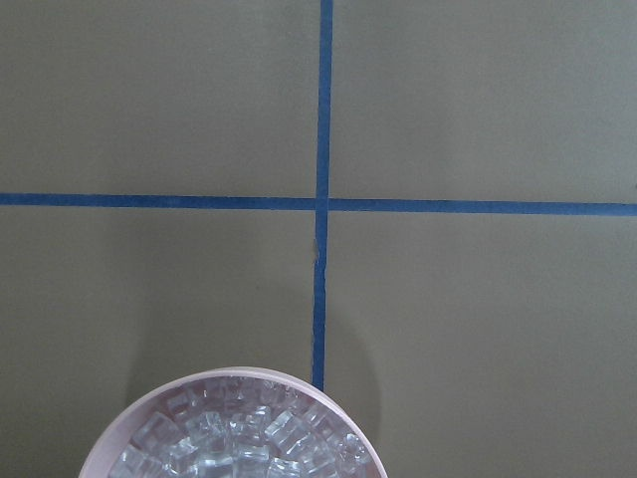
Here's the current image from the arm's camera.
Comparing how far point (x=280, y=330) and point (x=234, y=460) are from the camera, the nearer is point (x=234, y=460).
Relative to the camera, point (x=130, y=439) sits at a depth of thirty-two centimetres.
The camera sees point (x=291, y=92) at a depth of thirty-eight centimetres.
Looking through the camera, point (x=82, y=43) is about thirty-eight centimetres away.
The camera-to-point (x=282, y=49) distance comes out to thirty-eight centimetres.
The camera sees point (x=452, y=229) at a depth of thirty-eight centimetres.
